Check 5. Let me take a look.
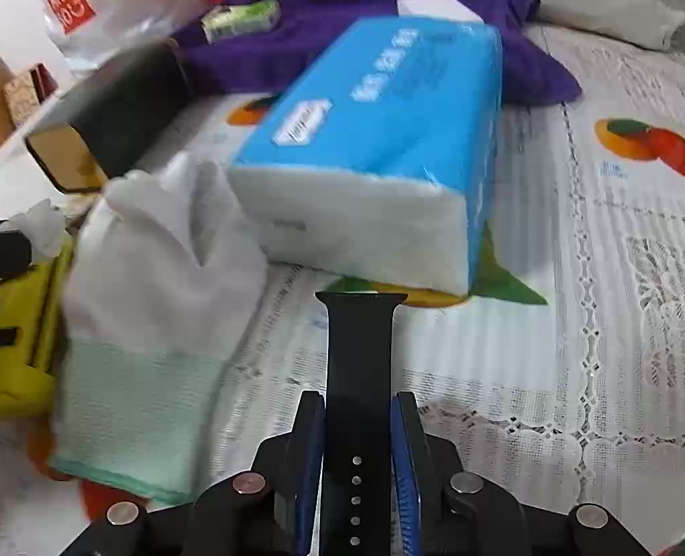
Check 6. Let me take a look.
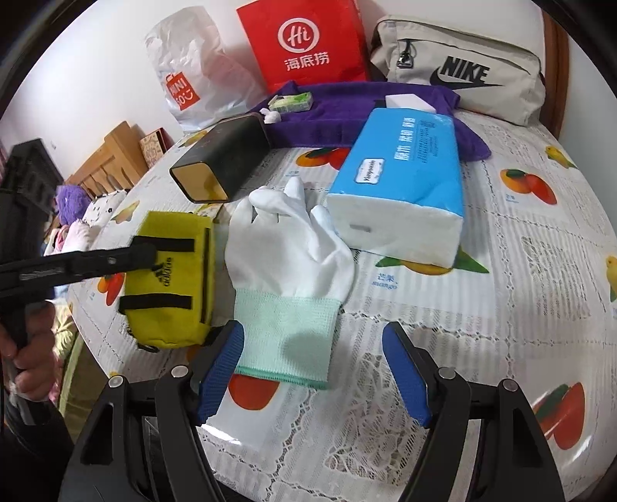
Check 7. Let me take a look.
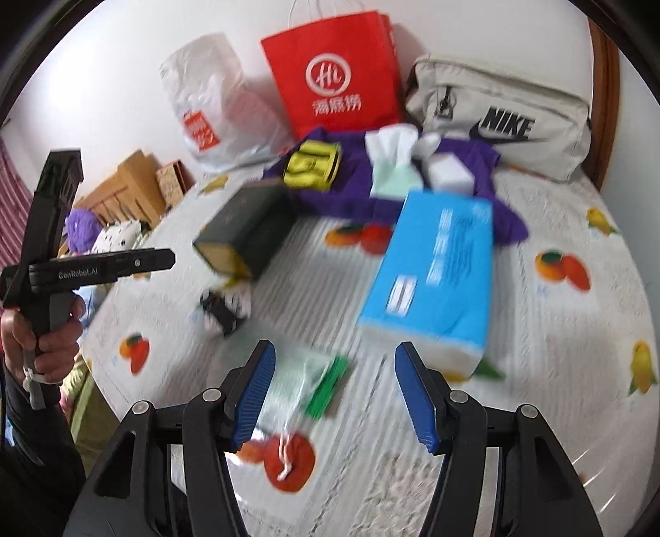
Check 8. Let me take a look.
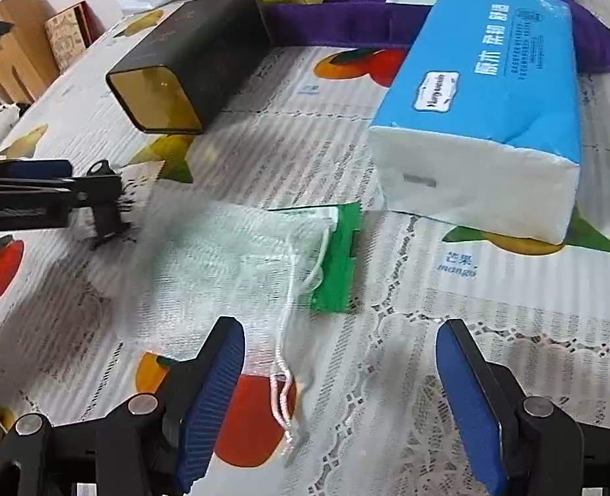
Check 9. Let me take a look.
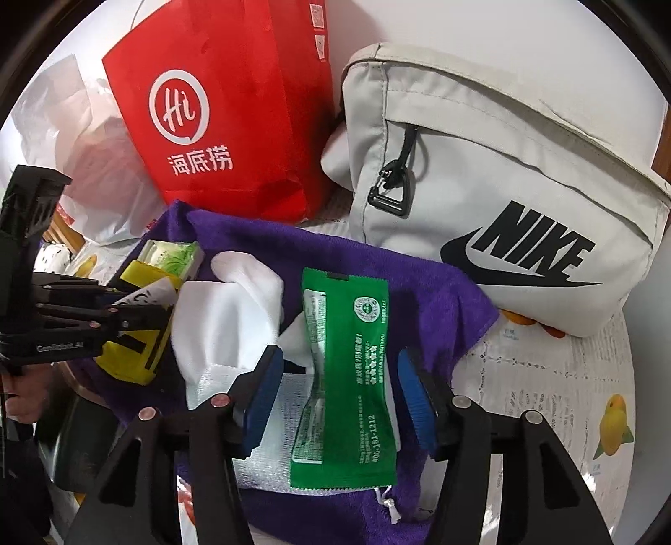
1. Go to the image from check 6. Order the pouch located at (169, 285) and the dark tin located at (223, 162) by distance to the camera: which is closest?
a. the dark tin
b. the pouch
b.
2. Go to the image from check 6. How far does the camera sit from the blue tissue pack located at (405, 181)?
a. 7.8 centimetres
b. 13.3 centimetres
b.
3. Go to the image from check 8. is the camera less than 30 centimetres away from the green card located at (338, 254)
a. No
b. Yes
b.
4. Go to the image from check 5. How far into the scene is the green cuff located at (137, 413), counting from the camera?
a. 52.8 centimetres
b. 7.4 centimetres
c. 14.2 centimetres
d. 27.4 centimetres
c.
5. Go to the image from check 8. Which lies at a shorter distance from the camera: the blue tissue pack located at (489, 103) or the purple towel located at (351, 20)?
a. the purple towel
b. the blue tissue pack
b.
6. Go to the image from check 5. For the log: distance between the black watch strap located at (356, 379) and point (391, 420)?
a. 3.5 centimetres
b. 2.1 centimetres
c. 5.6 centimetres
b.
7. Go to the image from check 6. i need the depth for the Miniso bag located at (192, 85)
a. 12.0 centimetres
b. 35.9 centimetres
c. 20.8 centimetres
b.
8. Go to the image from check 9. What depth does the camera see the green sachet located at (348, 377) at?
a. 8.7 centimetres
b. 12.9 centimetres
b.
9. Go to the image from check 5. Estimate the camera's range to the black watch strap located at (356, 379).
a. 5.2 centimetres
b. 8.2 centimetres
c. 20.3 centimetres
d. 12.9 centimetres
d.
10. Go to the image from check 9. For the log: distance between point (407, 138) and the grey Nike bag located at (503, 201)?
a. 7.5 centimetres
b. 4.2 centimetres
a.
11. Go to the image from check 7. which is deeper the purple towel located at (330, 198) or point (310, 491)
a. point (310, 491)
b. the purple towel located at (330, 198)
b.
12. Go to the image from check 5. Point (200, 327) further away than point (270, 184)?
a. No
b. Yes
b.
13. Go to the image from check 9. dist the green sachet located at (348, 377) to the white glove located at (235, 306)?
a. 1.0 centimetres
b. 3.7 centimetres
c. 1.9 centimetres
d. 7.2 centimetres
d.
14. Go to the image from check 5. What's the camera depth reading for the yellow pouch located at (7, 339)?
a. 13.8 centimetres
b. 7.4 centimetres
a.
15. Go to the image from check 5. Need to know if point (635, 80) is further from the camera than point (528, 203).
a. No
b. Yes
b.
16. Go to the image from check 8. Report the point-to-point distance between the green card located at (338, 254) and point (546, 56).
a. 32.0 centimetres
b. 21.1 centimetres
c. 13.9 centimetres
c.
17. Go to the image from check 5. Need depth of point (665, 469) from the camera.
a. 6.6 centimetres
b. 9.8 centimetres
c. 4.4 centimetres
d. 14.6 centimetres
b.
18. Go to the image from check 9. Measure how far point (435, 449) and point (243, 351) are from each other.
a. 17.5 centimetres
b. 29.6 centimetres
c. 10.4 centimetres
c.
